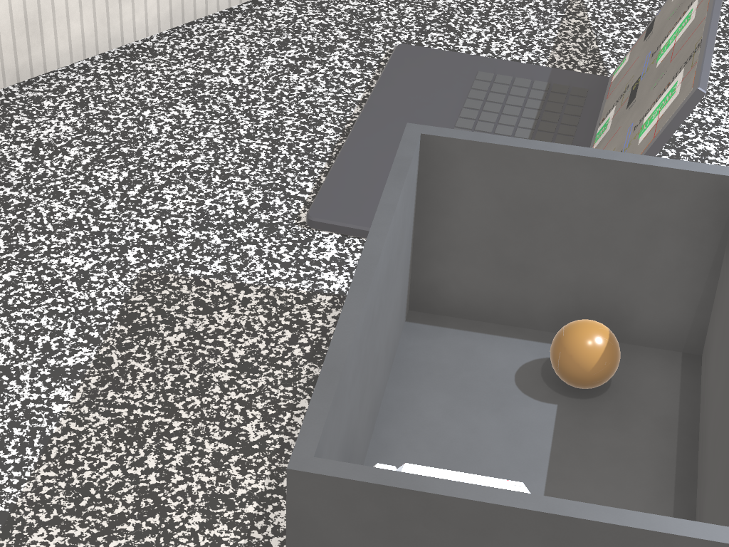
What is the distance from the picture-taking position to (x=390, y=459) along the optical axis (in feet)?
3.602

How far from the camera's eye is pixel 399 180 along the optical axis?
1.085 metres

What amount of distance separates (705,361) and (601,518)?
370 millimetres

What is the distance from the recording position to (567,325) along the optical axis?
115.6 cm

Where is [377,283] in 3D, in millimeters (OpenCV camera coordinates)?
(9, 6, 1020)

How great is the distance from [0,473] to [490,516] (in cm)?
40.2

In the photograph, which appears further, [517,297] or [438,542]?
[517,297]

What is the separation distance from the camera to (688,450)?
1117 mm

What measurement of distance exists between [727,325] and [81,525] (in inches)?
18.11

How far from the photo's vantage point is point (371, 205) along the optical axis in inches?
52.74

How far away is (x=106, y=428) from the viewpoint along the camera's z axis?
1.117 metres

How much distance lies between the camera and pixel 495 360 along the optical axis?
3.906 feet

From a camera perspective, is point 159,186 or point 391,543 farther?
point 159,186

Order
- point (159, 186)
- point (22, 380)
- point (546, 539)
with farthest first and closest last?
point (159, 186) > point (22, 380) > point (546, 539)

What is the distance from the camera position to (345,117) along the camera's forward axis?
1.480 meters

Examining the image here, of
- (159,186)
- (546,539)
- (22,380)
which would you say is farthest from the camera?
(159,186)

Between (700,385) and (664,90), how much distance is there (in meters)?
0.249

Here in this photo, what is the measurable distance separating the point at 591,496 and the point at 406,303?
232mm

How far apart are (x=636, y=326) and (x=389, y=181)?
0.827 feet

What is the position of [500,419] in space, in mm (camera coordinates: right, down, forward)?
(101, 108, 1137)

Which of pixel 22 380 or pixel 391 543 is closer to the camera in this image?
pixel 391 543

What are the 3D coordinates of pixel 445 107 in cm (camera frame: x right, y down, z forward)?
(7.8, -16.0, 147.8)

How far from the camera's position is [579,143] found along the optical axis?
143.5 cm
